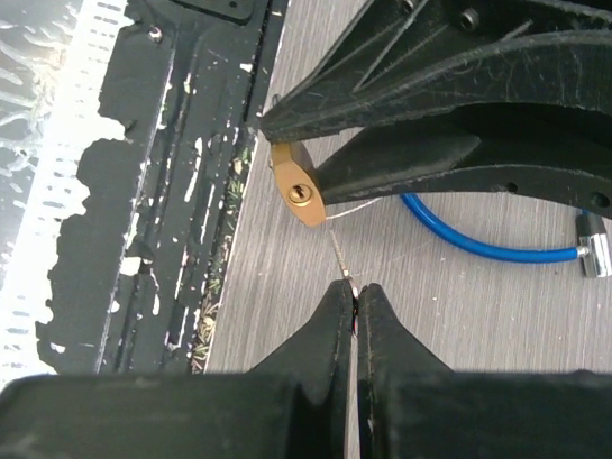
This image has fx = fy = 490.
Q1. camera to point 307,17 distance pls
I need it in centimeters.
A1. ~41.3 centimeters

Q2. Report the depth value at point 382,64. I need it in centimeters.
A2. ~16.4 centimeters

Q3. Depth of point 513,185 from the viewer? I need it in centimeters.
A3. ~17.1 centimeters

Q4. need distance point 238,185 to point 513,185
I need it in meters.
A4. ~0.251 meters

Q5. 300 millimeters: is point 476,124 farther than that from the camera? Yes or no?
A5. no

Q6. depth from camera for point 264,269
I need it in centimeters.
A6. ~38.2 centimeters

